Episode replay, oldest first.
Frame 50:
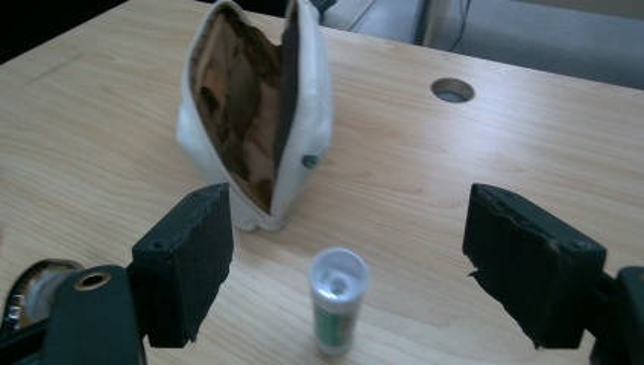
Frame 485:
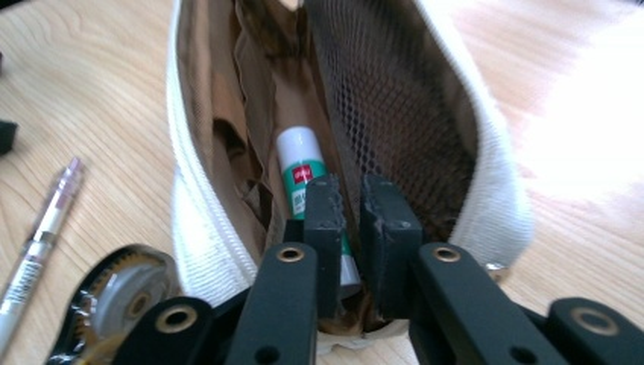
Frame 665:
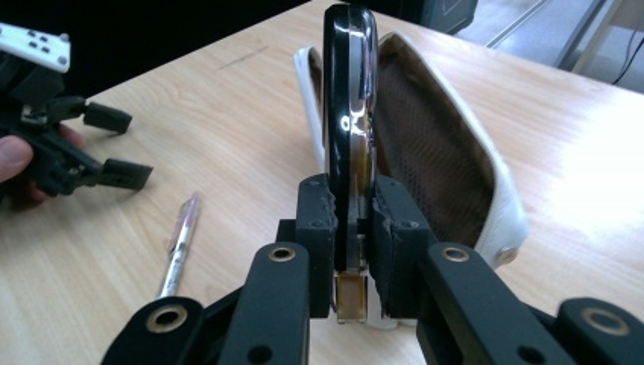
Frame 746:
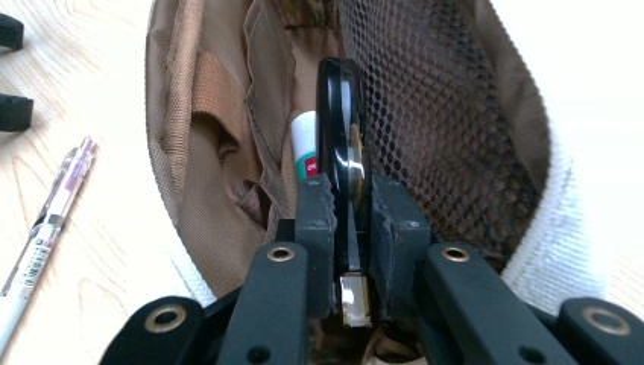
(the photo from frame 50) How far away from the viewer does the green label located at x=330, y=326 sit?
6.2 inches.

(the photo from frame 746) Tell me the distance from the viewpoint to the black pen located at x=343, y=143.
3.7 inches.

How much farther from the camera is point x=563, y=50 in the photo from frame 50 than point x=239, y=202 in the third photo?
51.2 inches.

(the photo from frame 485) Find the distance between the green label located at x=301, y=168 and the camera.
7.1 inches.

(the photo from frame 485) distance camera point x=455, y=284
2.4 inches.

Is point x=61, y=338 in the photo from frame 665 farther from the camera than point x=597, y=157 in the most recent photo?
Yes.

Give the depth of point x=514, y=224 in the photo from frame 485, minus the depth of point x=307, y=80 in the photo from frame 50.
-4.5 inches.

